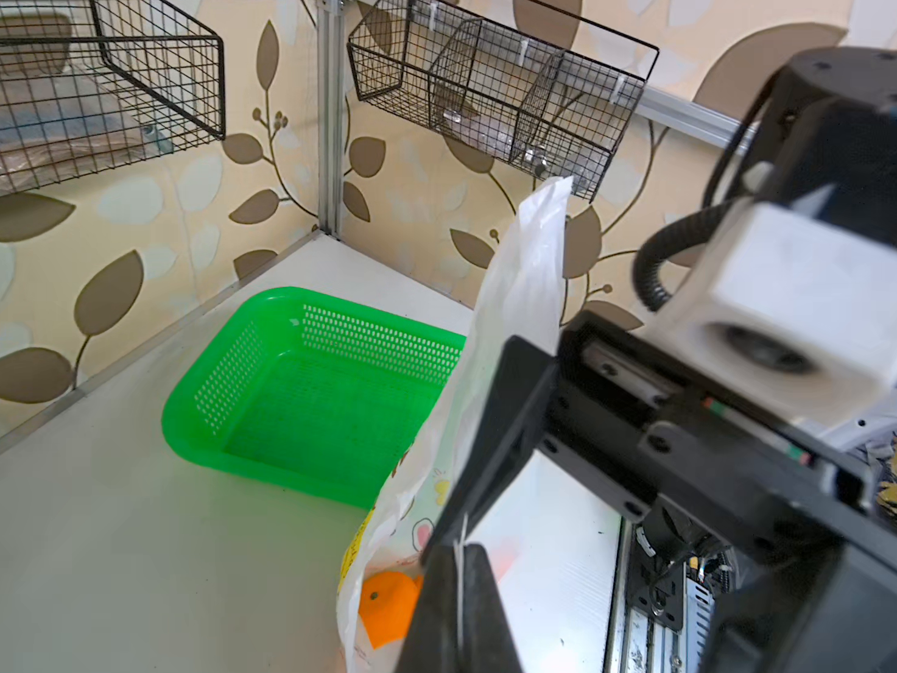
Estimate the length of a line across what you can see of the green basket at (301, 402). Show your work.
True span ≈ 25.7 cm
Edge pixels: (282, 485), (336, 298)
Span in the image = √((336 - 282)² + (485 - 298)²) = 195 px
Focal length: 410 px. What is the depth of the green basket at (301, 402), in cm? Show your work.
Distance = focal length × true span / span in the image = 410 × 25.7 / 195 = 54.0 cm
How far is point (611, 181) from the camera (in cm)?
64.5
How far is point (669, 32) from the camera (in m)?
0.511
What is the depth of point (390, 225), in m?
0.859
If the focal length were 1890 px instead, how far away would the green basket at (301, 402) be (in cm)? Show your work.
Distance = focal length × true span / span in the image = 1890 × 25.7 / 195 = 249.1 cm
